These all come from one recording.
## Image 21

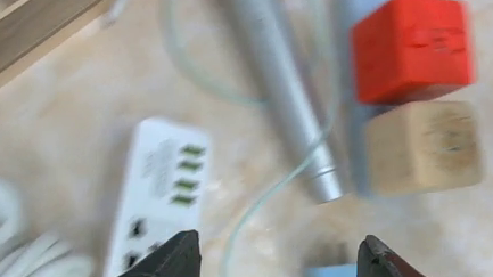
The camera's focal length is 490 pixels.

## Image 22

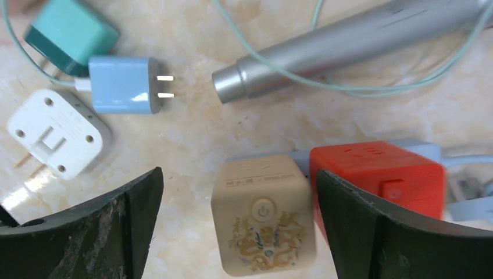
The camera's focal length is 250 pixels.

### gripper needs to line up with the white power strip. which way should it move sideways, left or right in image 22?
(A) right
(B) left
(B) left

